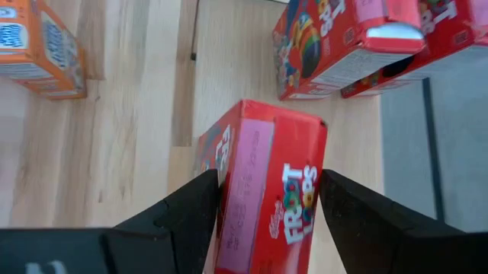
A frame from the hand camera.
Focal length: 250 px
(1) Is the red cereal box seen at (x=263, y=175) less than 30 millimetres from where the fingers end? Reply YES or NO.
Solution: YES
